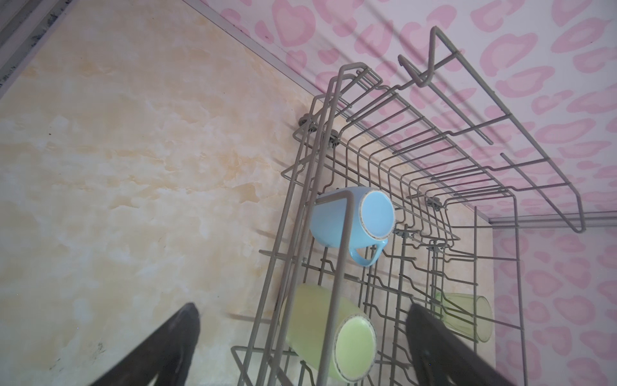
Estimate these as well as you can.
Homework: given the wrist camera view, must the robot's hand move up or down to point directly at the lime-green cup at pixel (x=354, y=351)?
Answer: Down
Give the lateral move that would center the gripper on the lime-green cup at pixel (x=354, y=351).
Answer: 5.6 cm right
With 11 cm more along my pointing direction, would I still be short of the teal cup at pixel (x=373, y=209)? (yes/no)
Answer: Yes
how much to nudge the hand left or right for the teal cup at pixel (x=373, y=209)
Answer: 9.0 cm right
